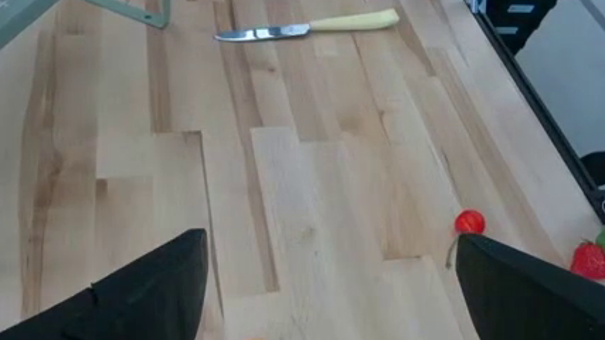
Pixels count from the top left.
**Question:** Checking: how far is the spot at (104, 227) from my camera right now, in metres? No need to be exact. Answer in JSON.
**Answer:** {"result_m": 0.34}

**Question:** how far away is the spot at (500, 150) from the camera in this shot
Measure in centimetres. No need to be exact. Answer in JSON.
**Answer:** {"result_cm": 46}

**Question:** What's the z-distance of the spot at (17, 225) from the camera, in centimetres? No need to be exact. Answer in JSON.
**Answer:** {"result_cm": 33}

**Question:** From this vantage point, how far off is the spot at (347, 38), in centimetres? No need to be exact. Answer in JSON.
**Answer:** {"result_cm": 51}

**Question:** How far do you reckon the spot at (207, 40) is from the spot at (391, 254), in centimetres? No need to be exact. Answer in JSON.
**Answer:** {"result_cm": 28}

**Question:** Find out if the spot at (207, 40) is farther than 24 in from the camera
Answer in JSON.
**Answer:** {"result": false}

